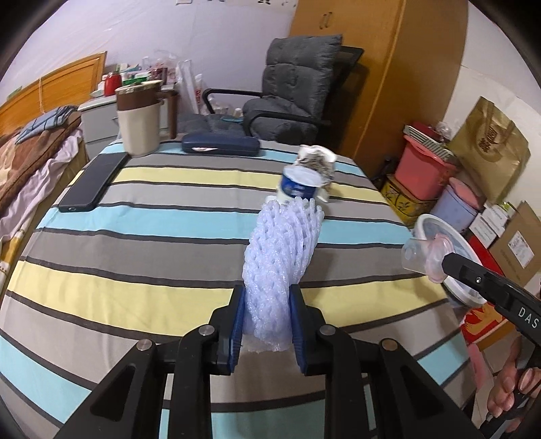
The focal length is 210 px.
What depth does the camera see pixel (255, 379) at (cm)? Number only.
12.3

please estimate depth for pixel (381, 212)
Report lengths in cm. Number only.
32.0

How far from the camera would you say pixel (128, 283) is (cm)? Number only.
15.1

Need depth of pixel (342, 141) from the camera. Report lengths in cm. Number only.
68.1

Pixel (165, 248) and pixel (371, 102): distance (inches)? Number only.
28.5

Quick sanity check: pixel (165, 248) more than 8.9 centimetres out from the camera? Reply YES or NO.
YES

